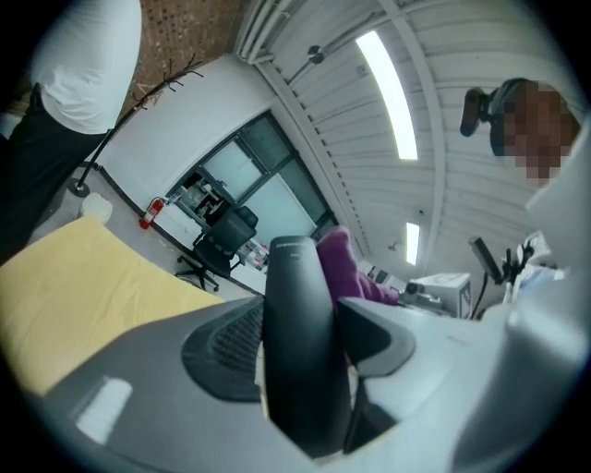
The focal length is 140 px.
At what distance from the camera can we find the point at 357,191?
2607mm

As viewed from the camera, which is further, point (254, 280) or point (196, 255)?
point (254, 280)

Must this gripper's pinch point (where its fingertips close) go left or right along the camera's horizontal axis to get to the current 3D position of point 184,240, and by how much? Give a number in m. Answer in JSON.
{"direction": "left", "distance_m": 1.628}

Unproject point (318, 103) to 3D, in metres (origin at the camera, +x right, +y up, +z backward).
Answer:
(0.309, 1.890, -1.615)

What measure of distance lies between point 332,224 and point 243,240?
242.1cm

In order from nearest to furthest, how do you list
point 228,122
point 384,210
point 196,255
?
point 196,255 < point 228,122 < point 384,210

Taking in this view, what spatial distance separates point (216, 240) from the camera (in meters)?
1.704

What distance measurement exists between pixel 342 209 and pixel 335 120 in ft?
5.916

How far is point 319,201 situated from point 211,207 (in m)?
2.258

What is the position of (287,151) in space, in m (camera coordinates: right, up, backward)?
(-0.182, 1.525, -2.446)

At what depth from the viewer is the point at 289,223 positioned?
285.7 cm

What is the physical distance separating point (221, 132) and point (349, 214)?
2.997 metres

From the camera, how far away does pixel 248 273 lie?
8.063ft

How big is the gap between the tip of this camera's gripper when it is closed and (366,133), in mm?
2188

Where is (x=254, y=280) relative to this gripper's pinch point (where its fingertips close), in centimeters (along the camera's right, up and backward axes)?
(-84.3, -90.3, -245.4)

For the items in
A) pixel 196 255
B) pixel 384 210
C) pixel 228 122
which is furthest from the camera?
pixel 384 210

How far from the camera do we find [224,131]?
1535 mm

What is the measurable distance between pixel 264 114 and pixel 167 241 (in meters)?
2.558

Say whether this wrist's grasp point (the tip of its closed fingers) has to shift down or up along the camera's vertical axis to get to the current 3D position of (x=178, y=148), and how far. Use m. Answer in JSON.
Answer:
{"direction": "up", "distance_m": 1.121}

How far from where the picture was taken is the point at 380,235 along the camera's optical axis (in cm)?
308.1

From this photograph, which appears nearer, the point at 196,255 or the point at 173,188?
the point at 196,255

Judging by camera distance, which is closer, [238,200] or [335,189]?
[238,200]

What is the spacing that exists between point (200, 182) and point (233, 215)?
0.904 meters

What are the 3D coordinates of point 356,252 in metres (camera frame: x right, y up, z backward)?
(1.797, -0.638, -3.964)

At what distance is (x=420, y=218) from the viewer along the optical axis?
1824mm

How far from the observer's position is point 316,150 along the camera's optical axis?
7.370 feet

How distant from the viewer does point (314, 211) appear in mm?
3168
